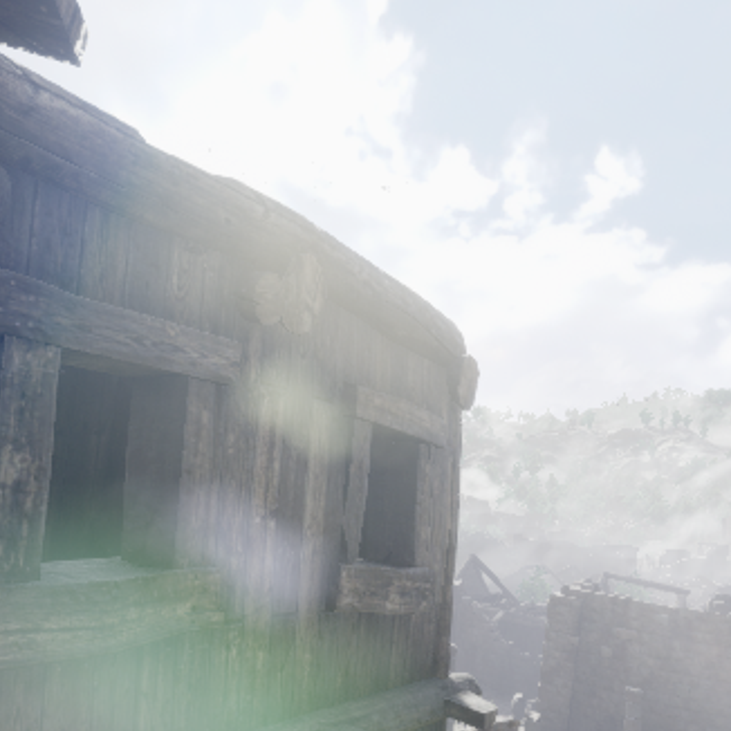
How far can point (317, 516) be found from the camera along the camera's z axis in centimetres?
419

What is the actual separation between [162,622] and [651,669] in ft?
95.3

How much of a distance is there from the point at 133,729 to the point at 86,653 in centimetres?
53

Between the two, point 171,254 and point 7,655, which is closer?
point 7,655

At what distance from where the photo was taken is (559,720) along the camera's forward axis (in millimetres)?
28232

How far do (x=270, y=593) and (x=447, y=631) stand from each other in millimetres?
2320

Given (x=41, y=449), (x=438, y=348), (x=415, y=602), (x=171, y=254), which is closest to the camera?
(x=41, y=449)

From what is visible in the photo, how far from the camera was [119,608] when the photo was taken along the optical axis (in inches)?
111

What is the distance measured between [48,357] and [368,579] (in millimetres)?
2600

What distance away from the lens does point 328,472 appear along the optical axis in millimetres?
4320

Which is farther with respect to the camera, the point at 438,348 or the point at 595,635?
the point at 595,635

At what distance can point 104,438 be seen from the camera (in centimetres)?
528

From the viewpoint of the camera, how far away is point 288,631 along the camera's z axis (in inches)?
153

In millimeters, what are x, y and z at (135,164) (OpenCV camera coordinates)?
(-998, -835, 3131)

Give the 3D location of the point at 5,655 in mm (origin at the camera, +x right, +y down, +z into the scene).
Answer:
(-1311, 1059, 2353)

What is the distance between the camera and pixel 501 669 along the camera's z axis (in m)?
39.7

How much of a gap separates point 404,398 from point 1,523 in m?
3.23

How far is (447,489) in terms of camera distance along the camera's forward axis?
5.71 m

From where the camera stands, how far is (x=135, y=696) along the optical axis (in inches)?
115

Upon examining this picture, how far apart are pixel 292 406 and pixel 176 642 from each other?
1462mm

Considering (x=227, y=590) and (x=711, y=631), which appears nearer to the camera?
(x=227, y=590)

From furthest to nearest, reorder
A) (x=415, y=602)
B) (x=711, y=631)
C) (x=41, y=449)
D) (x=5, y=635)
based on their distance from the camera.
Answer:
1. (x=711, y=631)
2. (x=415, y=602)
3. (x=41, y=449)
4. (x=5, y=635)

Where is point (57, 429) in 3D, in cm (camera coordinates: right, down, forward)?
(-230, 49, 508)
